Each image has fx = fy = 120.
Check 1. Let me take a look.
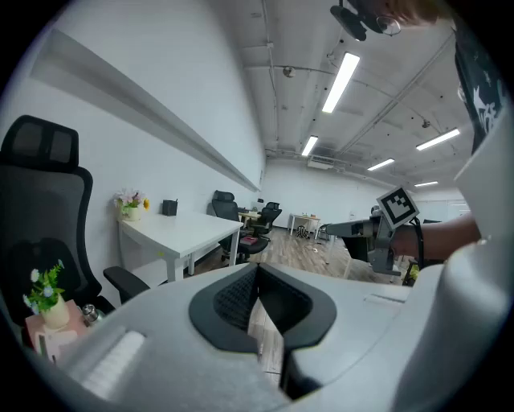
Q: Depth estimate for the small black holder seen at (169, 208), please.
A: 82.4 centimetres
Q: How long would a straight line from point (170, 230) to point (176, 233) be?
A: 6.0 centimetres
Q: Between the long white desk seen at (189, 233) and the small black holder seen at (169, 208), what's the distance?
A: 41.2 centimetres
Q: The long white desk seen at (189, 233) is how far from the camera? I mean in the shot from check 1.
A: 59.4 centimetres
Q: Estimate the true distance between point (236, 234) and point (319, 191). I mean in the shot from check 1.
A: 469.6 centimetres
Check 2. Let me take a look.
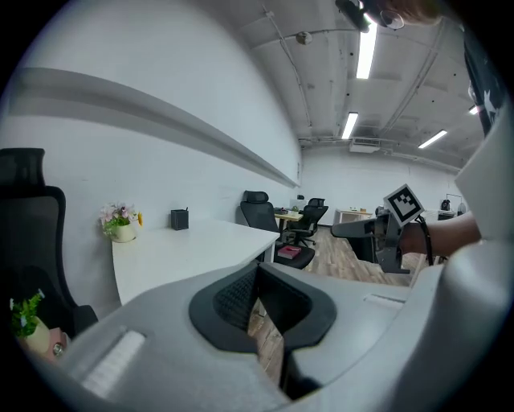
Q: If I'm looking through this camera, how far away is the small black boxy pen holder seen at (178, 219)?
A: 66.8 centimetres
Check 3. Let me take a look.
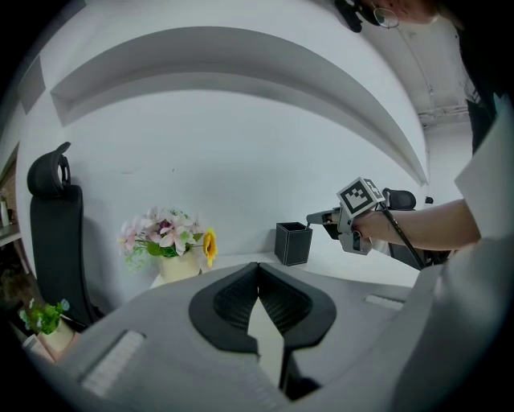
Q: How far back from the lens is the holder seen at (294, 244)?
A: 33.8 centimetres
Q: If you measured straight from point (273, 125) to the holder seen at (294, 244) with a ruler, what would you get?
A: 40.2 centimetres
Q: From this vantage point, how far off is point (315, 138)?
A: 43.1 centimetres
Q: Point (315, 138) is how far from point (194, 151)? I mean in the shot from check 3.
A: 45.2 centimetres
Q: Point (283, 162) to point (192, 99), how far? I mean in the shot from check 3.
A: 37.7 centimetres
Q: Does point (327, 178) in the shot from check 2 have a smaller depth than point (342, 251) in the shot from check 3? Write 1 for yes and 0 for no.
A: 0
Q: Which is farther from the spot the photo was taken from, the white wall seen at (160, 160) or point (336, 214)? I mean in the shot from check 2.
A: point (336, 214)
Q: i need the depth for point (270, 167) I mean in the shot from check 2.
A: 192.3 centimetres
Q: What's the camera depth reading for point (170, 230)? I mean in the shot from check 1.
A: 55.6 centimetres
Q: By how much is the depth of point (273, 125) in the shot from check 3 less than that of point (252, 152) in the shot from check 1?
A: 229.8 centimetres
